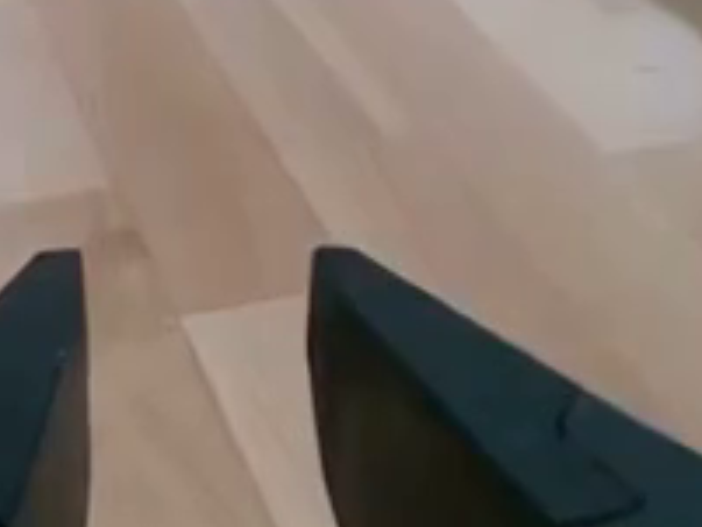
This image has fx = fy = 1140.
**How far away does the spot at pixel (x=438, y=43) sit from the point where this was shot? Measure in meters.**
0.372 meters

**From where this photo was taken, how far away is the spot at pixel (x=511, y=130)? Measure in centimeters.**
34.3 centimeters

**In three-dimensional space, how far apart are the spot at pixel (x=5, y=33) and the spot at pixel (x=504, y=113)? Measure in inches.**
6.0 inches

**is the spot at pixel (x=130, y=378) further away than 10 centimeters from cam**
Yes

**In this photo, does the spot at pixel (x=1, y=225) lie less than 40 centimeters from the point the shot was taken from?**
Yes

